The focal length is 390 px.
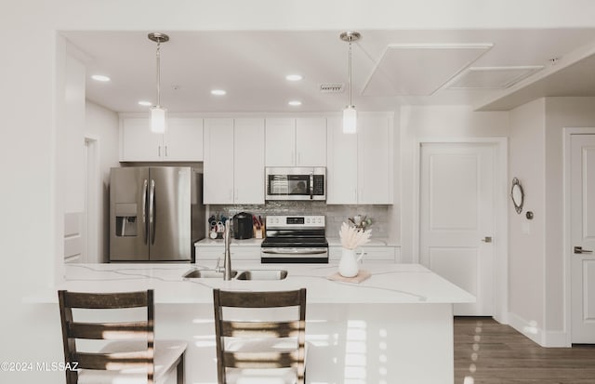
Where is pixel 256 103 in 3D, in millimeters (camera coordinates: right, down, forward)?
(-445, -951, 4156)

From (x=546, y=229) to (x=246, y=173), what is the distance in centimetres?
316

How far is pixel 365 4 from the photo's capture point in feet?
7.27

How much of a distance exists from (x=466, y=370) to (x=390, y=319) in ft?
4.60

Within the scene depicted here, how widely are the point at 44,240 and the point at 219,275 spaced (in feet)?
3.50

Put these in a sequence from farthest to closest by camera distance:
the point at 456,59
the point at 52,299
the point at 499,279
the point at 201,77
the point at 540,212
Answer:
the point at 499,279 > the point at 540,212 > the point at 201,77 > the point at 456,59 > the point at 52,299

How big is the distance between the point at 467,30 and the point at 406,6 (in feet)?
1.22

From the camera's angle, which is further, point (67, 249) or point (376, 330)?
point (67, 249)

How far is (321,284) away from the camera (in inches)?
88.4

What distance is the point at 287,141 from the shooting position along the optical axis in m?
4.58

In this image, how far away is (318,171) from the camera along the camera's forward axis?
14.8ft

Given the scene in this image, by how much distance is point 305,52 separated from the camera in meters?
2.58

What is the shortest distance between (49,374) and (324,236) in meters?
3.14

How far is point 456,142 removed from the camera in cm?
442

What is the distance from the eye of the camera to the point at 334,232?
4.89 metres

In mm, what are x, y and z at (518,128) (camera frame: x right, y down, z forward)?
(2378, -681, 4156)

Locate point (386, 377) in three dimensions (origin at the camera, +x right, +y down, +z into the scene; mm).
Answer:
(518, 1079, 2252)

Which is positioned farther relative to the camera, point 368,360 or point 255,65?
point 255,65

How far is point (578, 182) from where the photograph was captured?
12.0ft

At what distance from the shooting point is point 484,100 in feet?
13.3

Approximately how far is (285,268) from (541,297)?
2631 mm

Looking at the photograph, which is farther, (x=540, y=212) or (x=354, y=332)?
(x=540, y=212)

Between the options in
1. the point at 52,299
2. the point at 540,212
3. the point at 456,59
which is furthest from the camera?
the point at 540,212
